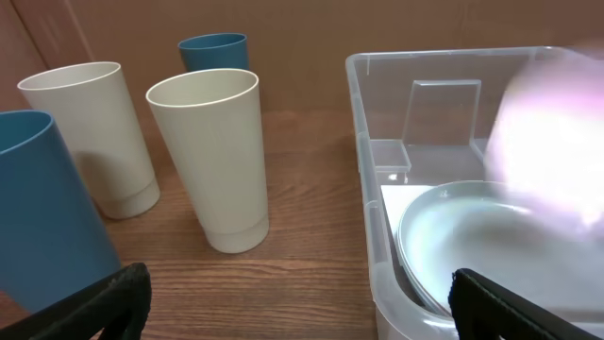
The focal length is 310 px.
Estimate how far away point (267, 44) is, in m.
0.545
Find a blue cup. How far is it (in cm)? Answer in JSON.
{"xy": [58, 251], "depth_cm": 22.0}
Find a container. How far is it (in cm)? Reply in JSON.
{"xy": [427, 93], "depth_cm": 42.5}
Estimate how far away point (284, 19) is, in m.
0.520
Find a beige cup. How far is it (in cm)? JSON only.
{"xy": [221, 160], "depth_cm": 24.3}
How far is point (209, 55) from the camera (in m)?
0.371
